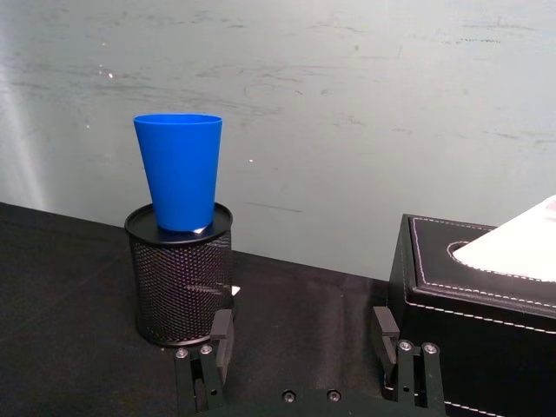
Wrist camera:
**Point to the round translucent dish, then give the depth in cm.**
I don't see the round translucent dish anywhere in the frame.

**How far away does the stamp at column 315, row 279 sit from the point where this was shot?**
This image doesn't seem to have a stamp in it.

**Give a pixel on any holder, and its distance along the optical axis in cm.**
column 181, row 274, 24.9 cm

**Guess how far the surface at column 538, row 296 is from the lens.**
The camera is 20.4 cm from the surface at column 538, row 296.

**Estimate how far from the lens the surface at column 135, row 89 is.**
I'd say 69.9 cm.

